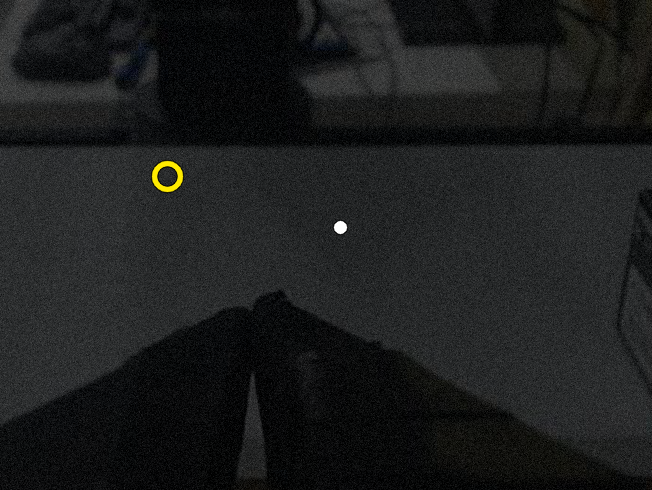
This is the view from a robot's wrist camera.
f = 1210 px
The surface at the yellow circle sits 0.519 m from the camera.
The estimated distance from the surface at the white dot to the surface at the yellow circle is 0.085 m.
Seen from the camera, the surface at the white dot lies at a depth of 0.482 m.
